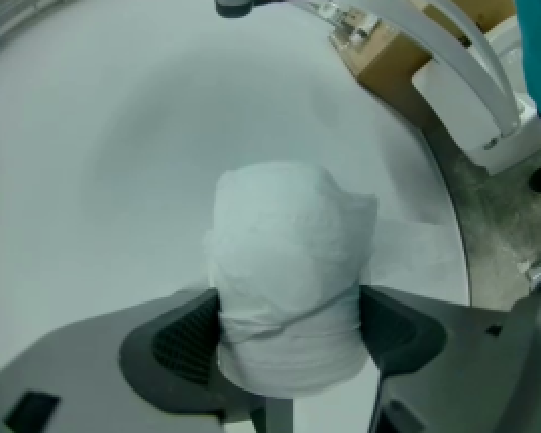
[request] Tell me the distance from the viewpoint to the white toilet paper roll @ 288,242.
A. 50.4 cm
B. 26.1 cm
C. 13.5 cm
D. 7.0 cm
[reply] D.
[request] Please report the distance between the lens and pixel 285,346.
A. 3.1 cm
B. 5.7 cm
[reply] B.
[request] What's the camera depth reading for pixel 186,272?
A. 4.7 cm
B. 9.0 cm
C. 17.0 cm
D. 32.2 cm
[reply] C.
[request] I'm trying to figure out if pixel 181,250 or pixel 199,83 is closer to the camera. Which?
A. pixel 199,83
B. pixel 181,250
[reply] B.
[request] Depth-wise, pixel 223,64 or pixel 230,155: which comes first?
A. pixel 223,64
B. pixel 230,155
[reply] B.
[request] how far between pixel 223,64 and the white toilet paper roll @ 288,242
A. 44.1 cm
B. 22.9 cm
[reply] A.
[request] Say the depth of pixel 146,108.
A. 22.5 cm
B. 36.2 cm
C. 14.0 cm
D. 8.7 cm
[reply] A.
